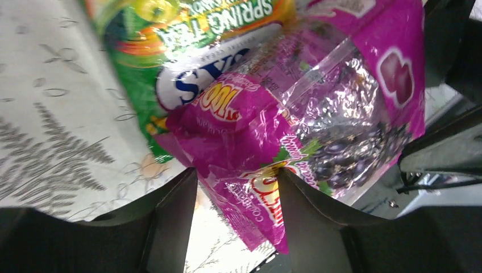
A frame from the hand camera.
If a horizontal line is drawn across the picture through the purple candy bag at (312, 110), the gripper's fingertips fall below it.
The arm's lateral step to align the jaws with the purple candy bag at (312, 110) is 4 centimetres to the right.
